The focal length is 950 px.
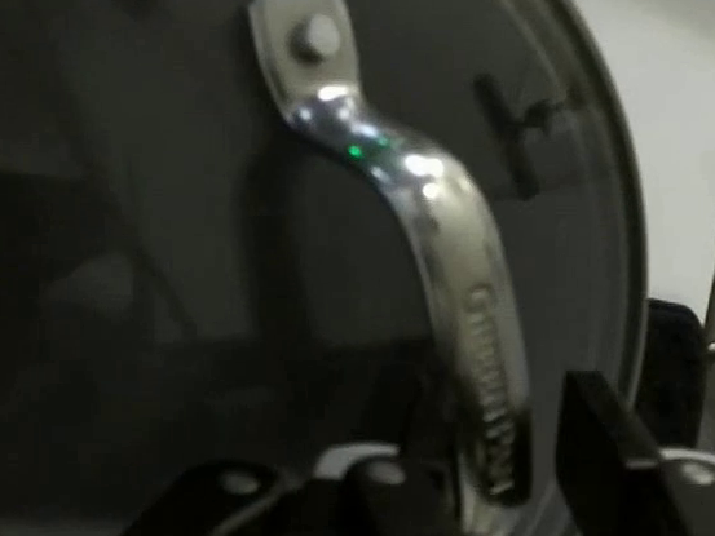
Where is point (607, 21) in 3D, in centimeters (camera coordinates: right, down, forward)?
(9.7, -9.5, 37.9)

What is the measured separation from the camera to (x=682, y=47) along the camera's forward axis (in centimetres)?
40.8

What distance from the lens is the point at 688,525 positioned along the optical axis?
11.9cm

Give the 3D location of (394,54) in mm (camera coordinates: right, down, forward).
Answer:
(7, -42, 189)

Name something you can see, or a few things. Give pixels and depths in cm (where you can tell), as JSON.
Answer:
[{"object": "lid", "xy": [58, 239]}, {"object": "arched silver handle", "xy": [450, 239], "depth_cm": 15.5}]

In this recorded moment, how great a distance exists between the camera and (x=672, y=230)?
1.374ft

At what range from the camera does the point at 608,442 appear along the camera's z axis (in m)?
0.150

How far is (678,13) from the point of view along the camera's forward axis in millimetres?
404

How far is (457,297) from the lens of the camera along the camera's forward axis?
0.155 m

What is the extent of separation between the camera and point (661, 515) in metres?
0.130

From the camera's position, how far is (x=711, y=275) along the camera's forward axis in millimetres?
440

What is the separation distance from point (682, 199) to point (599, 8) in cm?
9.6
